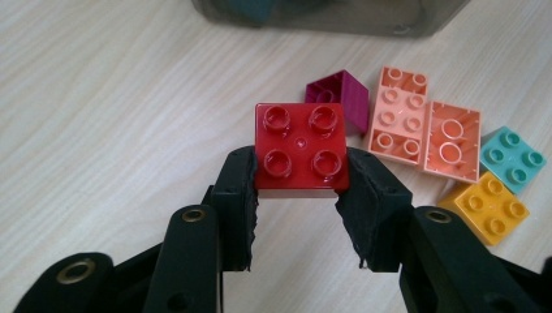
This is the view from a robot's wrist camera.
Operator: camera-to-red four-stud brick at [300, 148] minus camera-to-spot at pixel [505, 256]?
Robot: -7.2 centimeters
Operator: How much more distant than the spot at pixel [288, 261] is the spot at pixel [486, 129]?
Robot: 2.6 centimeters
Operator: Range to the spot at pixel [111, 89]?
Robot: 20.5 centimeters
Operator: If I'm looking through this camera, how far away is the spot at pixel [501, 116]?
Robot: 20.0 centimeters
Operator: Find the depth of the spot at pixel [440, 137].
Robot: 17.5 centimeters
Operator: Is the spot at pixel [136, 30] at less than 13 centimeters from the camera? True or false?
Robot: False
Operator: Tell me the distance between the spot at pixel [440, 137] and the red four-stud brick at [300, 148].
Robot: 12.0 centimeters
